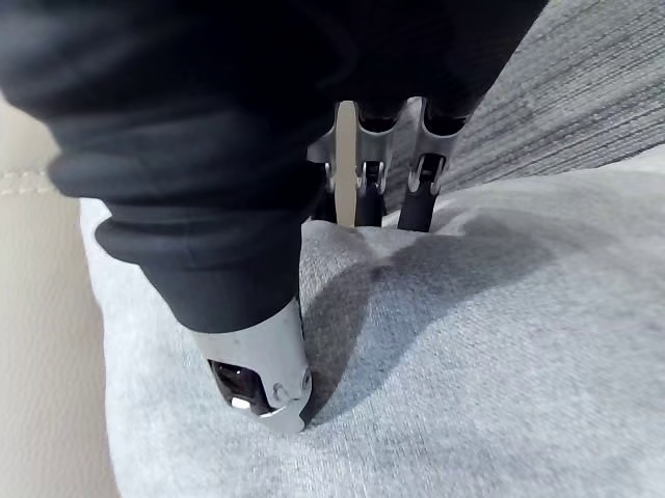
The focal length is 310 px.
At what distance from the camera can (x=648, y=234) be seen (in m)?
0.116

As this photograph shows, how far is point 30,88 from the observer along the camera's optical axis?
0.141 ft

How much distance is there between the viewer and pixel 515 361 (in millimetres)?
92

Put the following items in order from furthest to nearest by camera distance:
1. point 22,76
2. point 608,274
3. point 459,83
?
point 608,274 → point 459,83 → point 22,76

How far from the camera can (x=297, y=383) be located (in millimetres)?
83

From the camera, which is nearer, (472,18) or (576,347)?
(472,18)

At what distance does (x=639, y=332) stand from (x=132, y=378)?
0.167 meters

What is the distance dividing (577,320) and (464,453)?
0.176 ft

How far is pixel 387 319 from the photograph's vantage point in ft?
0.339

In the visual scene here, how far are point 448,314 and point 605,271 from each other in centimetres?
5.7

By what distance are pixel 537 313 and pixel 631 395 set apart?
30 mm

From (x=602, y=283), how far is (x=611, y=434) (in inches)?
1.83

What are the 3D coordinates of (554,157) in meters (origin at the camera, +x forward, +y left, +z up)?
(0.258, -0.190, 0.086)

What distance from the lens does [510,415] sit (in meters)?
0.087

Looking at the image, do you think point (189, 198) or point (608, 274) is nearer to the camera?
point (189, 198)

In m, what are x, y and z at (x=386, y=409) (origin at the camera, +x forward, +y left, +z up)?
(0.093, -0.018, -0.044)

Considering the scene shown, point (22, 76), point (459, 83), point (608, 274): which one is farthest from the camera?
point (608, 274)

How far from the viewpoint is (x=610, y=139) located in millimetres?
235

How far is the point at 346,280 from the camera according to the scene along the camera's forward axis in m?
0.112

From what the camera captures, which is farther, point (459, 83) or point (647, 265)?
point (647, 265)

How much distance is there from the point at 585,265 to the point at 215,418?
0.134 m

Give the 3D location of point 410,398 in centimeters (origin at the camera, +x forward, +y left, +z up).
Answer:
(9.3, -2.6, -4.1)

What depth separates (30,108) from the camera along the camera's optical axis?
0.145ft
